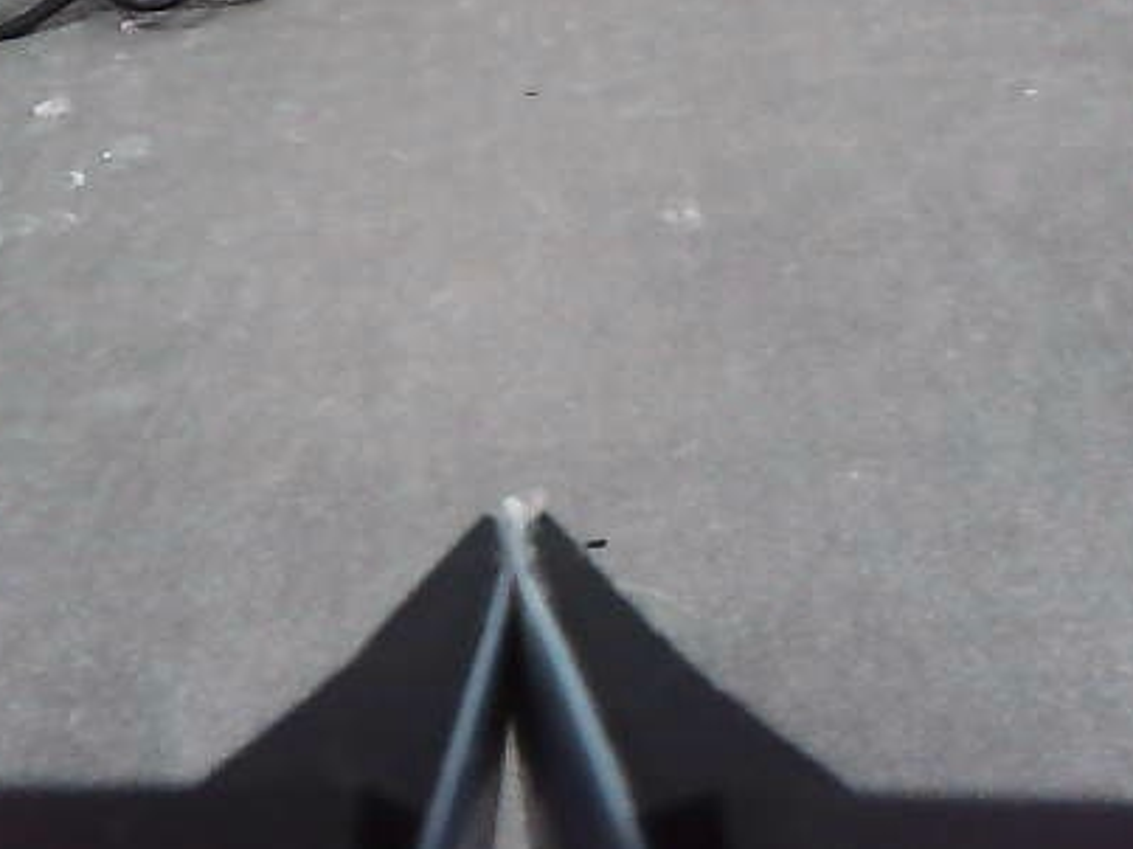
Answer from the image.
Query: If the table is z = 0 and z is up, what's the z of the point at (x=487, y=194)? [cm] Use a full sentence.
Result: Measured up from the table, the point at (x=487, y=194) is at 0.0 cm.
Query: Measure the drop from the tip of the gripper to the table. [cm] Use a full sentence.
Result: To bring its tips level with the table, the hand must descend 11.4 cm.
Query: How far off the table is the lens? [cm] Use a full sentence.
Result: The lens's height over the table is 21.1 cm.
